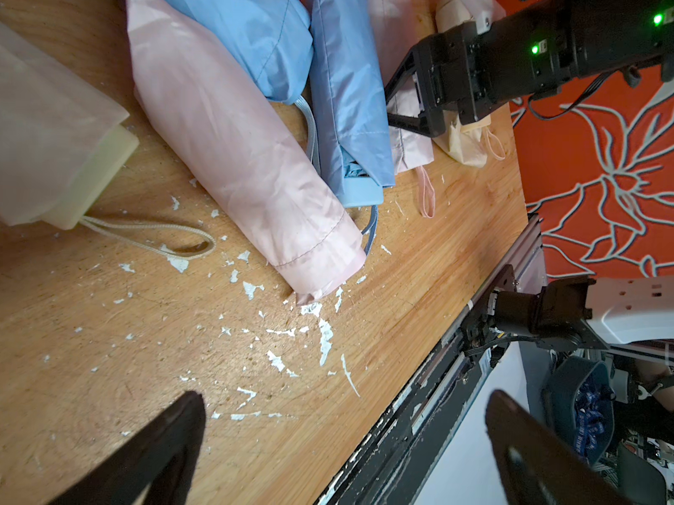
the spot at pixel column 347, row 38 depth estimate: 20.8 centimetres.
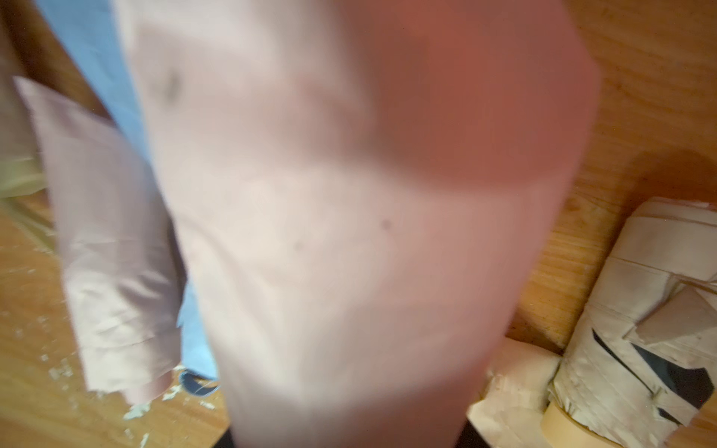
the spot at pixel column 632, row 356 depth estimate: 14.0 centimetres.
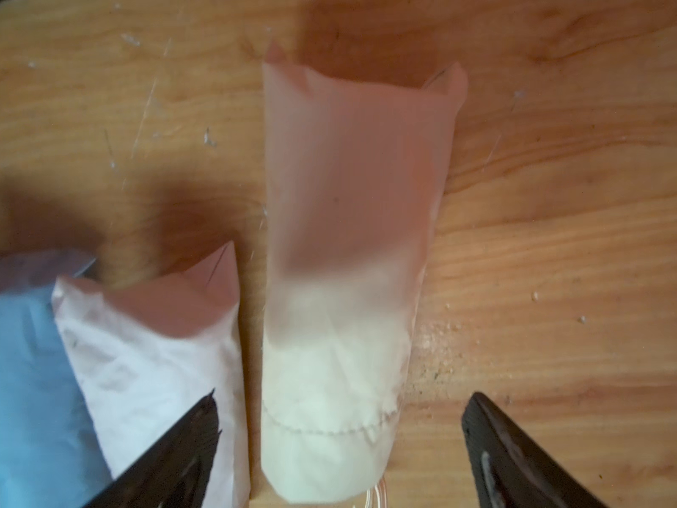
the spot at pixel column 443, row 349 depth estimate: 15.7 centimetres.
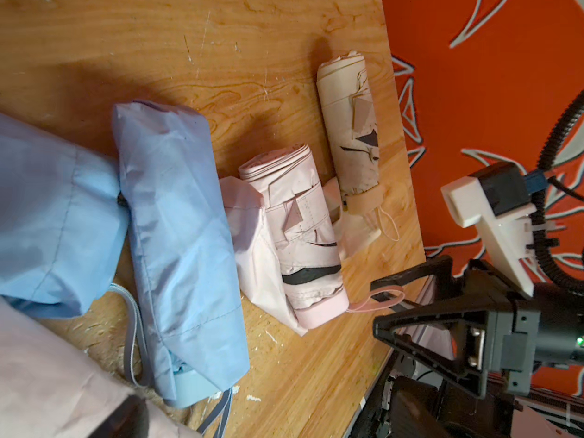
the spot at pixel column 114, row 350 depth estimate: 18.3 centimetres.
